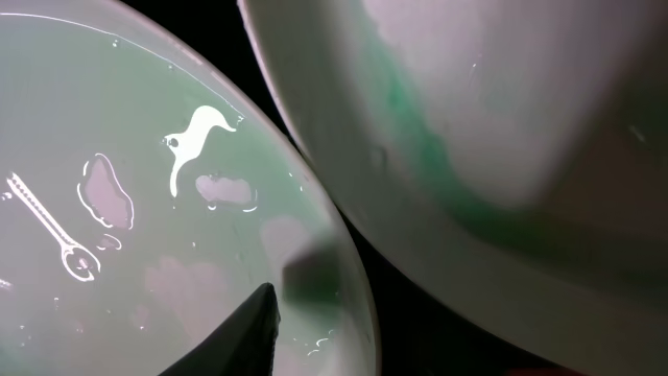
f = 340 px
How far away does the point at (112, 128) sit from the point where this was shot? Roughly 0.093 meters.
What's the depth of the white plate at (471, 104) in this frame? Roughly 0.075 meters.
What's the as-the-crow-flies distance from the white plate at (471, 104) to the point at (540, 44)? Roughly 0.018 meters.
